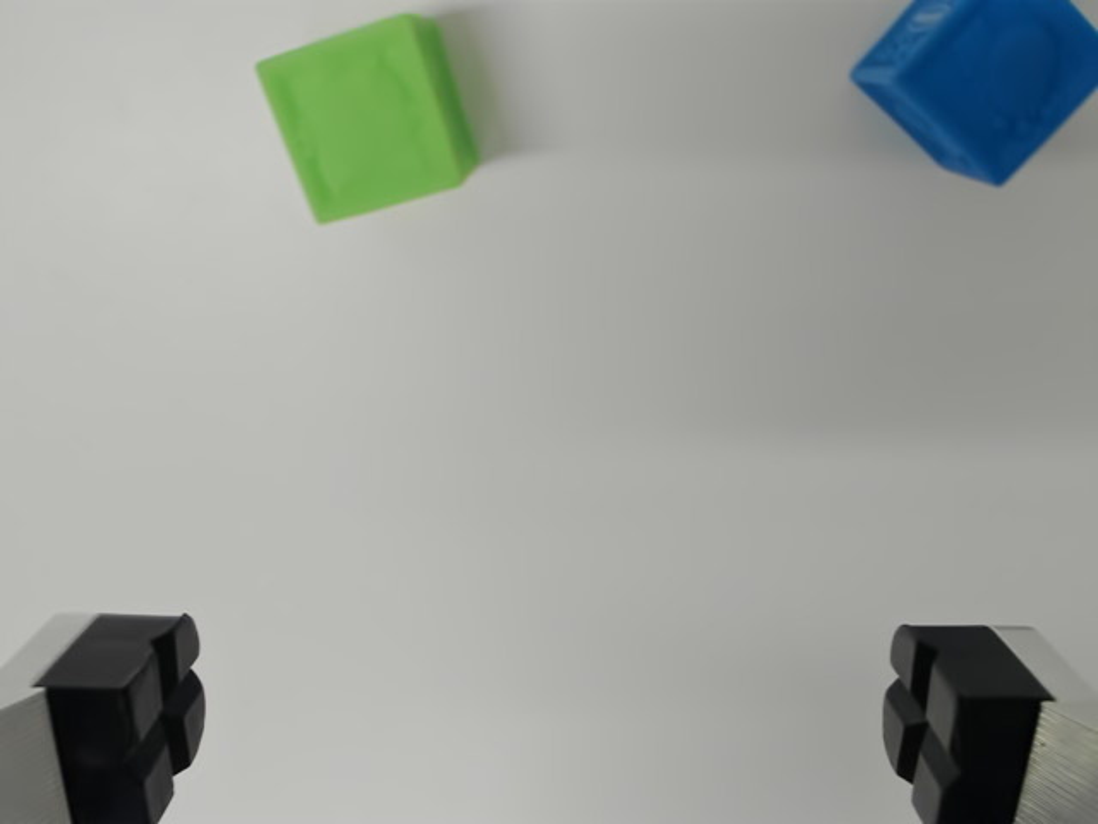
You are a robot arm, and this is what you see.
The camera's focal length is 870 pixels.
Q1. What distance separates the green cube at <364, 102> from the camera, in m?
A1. approximately 0.284 meters

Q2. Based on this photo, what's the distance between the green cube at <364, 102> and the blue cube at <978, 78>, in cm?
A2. approximately 19.7 centimeters

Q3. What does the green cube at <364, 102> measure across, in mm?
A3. approximately 64 millimeters

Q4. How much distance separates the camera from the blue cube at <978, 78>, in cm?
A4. approximately 28.0 centimeters

